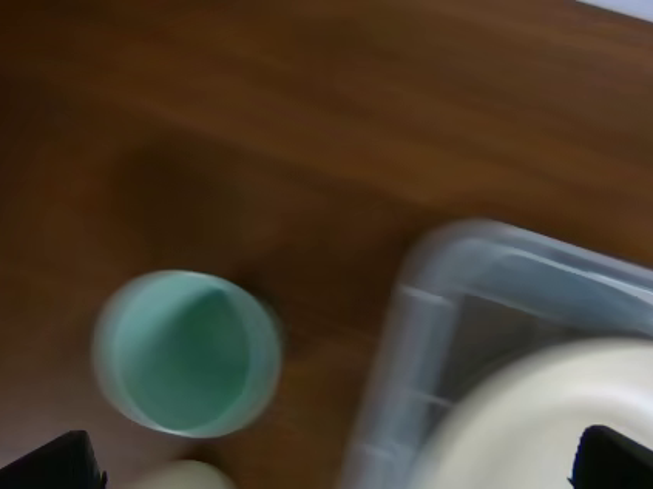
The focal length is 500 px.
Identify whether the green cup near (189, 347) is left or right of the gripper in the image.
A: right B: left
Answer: B
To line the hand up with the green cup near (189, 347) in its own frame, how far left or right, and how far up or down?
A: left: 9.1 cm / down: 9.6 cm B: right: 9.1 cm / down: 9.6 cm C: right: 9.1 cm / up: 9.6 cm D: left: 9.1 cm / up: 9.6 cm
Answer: A
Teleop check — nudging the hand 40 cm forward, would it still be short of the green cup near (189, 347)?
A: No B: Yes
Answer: A
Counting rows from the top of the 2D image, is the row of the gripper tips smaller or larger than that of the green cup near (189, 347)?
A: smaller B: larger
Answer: B
